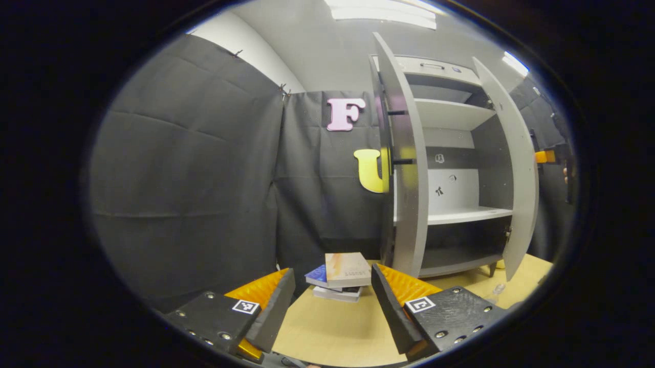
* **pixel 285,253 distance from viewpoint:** 100.4cm
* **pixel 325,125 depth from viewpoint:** 108.3cm
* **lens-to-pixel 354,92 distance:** 112.5cm
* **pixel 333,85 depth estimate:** 240.3cm
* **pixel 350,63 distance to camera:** 176.4cm
